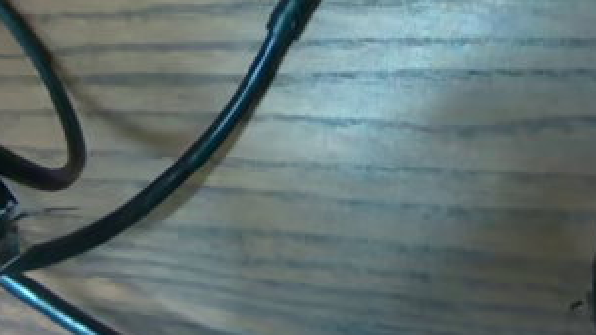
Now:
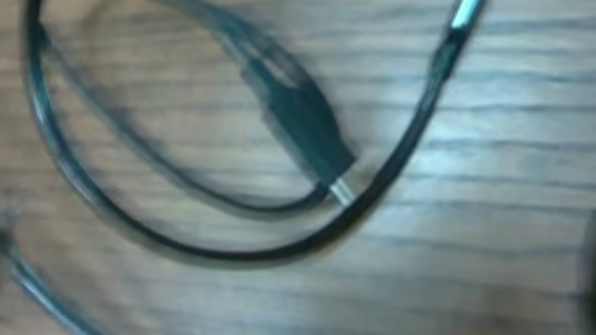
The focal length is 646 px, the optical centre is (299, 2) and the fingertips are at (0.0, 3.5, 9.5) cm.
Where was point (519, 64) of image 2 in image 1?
out of view
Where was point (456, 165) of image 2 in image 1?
[400, 25]
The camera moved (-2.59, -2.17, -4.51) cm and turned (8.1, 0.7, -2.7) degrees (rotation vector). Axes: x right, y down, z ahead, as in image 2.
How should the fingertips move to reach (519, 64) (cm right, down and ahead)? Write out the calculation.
In image 1: out of view, so can't triangulate
Depth by eye: about 20.0 cm
Right of the camera = (x - centre x) * depth / focal length = (519 - 299) * 20.0 / 646 = 6.8 cm
Down from the camera = (y - centre y) * depth / focal length = (64 - 2) * 20.0 / 646 = 1.9 cm
From the fingertips = (right, down, depth) - fingertips = (6.8, 1.9, 20.0) - (0.0, 3.5, 9.5) = (6.8, -1.6, 10.5) cm
Between the fingers? no
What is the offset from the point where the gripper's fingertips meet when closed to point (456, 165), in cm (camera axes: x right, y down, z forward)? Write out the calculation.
In image 1: (400, 25)
Lens distortion: small
Without the rotation = (400, 25) rotated by (-8.1, -0.7, 2.7) degrees = (390, 122)
Disparity in x = 390 - 456 = -66 px
Pixels from centre = 390 - 299 = 91 px
Depth = (focal length * move right - pixels from centre * move ahead) / disparity = (646 * (-2.59) - 91 * (-4.51)) / (-66) = (-1673.14 - (-410.41)) / (-66) = -1262.73 / (-66) = 19.1 cm
Right of the camera = (x - centre x) * depth / focal length = (456 - 299) * 19.1 / 646 = 4.6 cm
Down from the camera = (y - centre y) * depth / focal length = (165 - 2) * 19.1 / 646 = 4.8 cm
From the fingertips = (right, down, depth) - fingertips = (4.6, 4.8, 19.1) - (0.0, 3.5, 9.5) = (4.6, 1.3, 9.6) cm
Between the fingers? no
